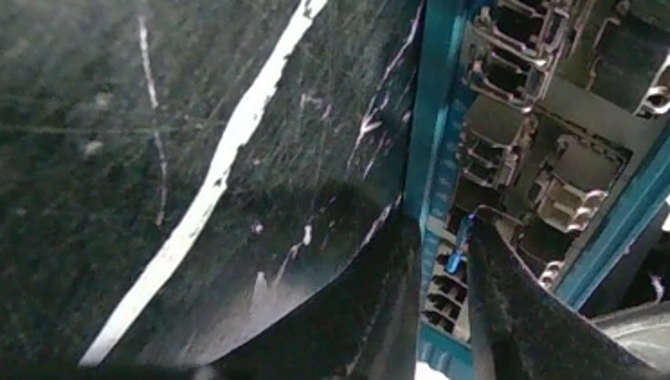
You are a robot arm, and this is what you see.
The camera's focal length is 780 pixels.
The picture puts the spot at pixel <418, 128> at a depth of 0.135m.
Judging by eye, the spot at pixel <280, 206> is 0.098m from the camera.
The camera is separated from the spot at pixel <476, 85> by 0.107m.
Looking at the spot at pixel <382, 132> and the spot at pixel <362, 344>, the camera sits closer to the spot at pixel <362, 344>.
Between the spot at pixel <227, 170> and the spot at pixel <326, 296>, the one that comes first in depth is the spot at pixel <227, 170>.
